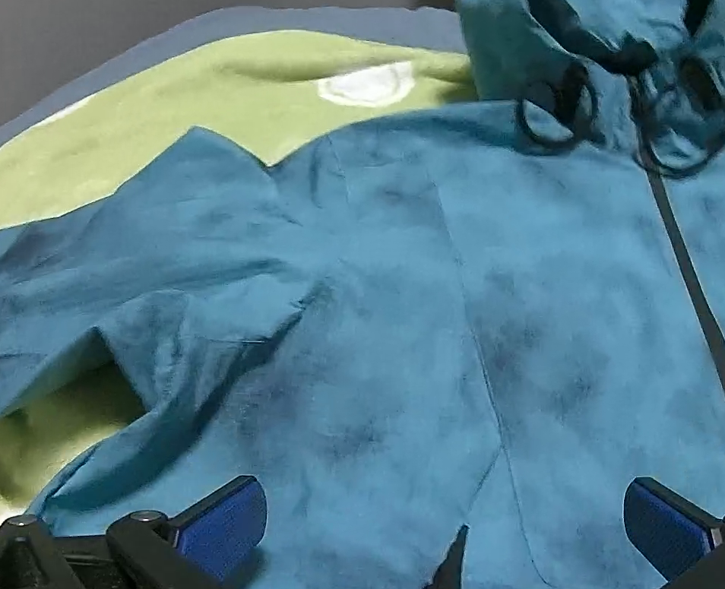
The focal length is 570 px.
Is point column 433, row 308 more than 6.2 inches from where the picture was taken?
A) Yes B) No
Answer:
A
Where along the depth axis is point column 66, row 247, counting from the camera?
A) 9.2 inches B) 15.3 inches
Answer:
B
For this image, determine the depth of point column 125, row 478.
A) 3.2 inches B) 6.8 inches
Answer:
B
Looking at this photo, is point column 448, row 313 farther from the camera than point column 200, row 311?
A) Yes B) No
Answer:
A
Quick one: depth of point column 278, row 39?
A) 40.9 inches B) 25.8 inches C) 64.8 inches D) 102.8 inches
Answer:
B
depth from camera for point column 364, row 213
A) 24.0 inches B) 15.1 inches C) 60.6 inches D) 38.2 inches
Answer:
B
